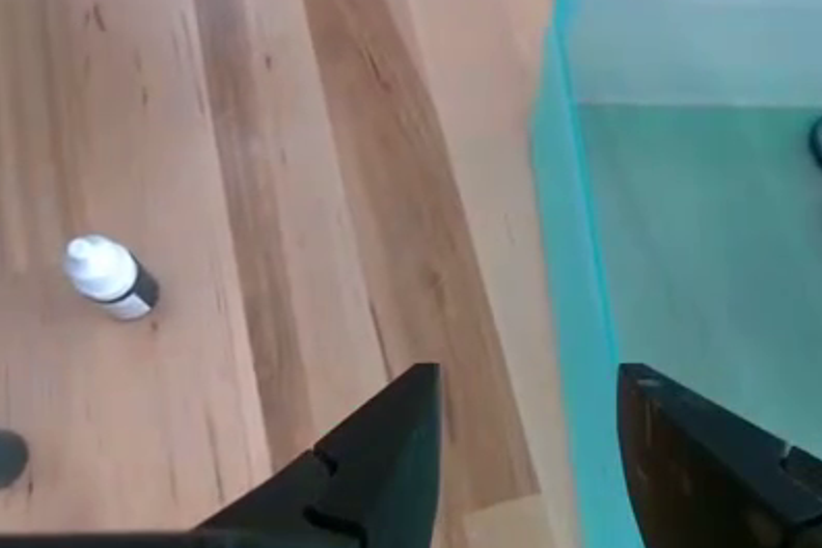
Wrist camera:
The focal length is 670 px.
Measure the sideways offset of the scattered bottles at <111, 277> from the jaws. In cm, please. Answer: left by 12.0 centimetres
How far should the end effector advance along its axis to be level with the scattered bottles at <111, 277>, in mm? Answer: roughly 94 millimetres
